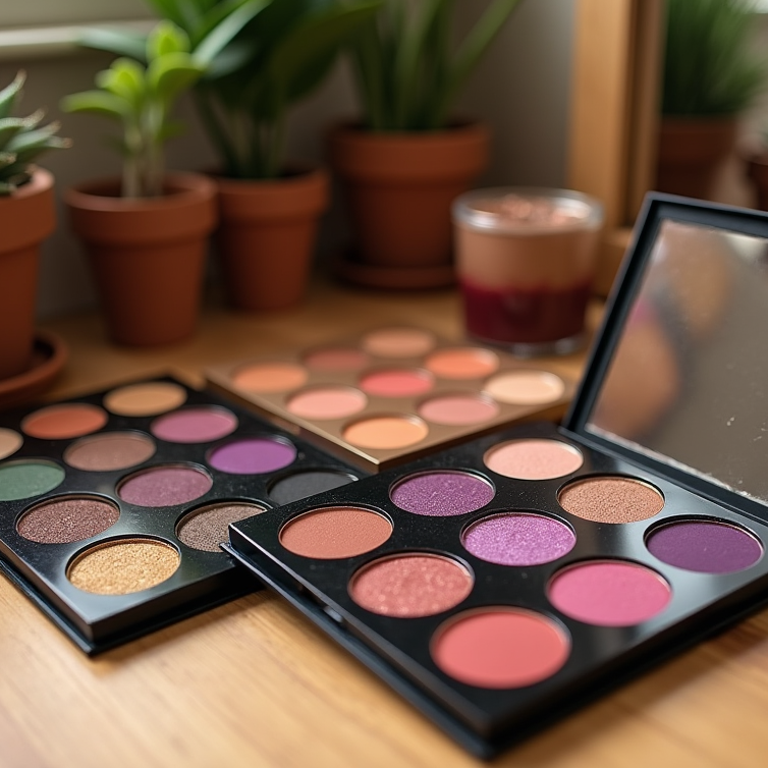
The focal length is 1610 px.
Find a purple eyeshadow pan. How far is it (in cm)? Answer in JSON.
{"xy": [704, 547], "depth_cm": 43.8}
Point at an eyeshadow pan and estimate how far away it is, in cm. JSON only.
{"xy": [501, 648], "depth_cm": 40.2}
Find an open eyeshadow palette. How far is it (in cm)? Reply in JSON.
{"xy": [116, 500], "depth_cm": 47.6}
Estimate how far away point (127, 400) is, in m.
0.545
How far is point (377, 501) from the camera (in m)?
0.460
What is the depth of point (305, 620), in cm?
43.0
